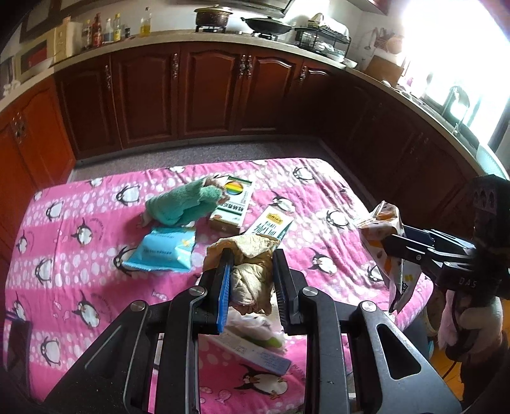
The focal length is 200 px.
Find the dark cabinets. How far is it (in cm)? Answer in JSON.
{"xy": [207, 88], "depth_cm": 101.5}
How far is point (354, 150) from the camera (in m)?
1.336
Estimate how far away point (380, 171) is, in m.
1.153
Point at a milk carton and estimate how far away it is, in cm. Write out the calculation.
Pixel: (271, 223)
Edge pixels: (257, 219), (285, 235)
Apparent span = √((285 − 257)² + (235 − 219)²) = 32 px
Real span ≈ 4.8 cm
Distance from the camera = focal length × real span / apparent span = 200 × 4.8 / 32 = 30.0 cm
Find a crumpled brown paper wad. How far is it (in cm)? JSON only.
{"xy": [247, 271], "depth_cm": 10.7}
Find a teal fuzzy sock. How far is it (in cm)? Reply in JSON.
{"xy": [182, 205], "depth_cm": 27.2}
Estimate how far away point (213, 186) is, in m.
0.284
